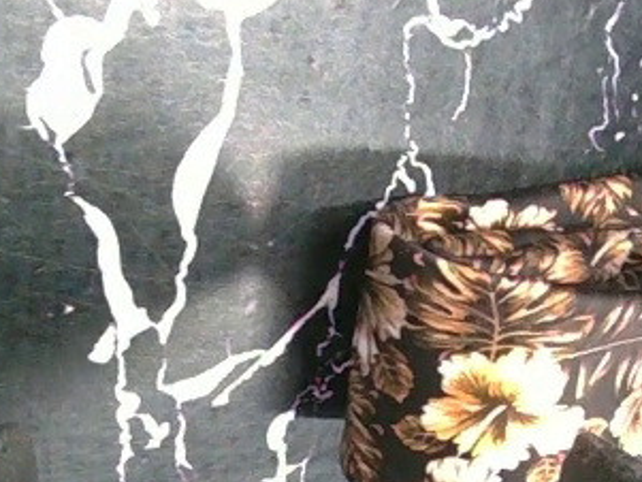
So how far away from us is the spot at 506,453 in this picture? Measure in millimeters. Roughly 166 mm.
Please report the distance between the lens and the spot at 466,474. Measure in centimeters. Roughly 16.7 cm.
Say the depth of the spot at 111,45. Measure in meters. Roughly 0.158 m.
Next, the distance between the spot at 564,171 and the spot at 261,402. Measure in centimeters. Roughly 8.5 cm.
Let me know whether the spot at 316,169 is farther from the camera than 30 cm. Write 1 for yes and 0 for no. 0
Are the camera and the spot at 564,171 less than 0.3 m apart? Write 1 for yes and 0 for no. 1
